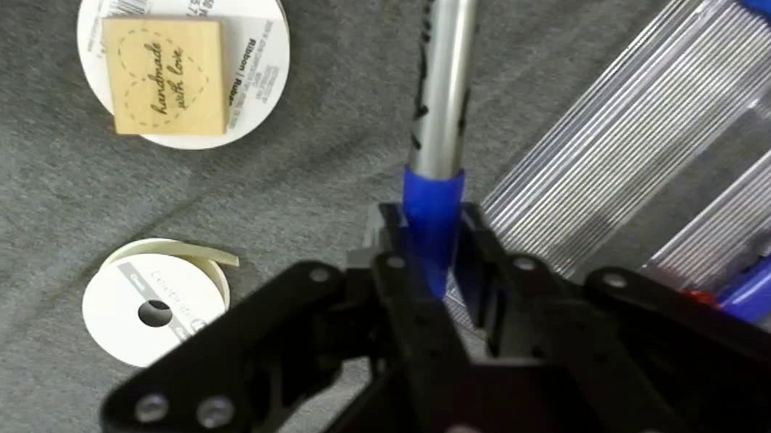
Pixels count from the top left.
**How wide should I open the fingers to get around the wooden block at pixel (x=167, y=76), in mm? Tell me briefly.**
In reality, the wooden block at pixel (x=167, y=76) is 51mm wide.

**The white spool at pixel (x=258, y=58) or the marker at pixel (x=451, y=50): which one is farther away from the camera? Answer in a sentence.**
Of the two, the white spool at pixel (x=258, y=58) and the marker at pixel (x=451, y=50), the farther is the white spool.

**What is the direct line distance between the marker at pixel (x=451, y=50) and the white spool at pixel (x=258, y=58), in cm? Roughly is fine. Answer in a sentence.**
The straight-line distance between the marker at pixel (x=451, y=50) and the white spool at pixel (x=258, y=58) is 14cm.

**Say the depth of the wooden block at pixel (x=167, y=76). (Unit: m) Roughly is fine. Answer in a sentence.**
The range from the camera to the wooden block at pixel (x=167, y=76) is 0.24m.

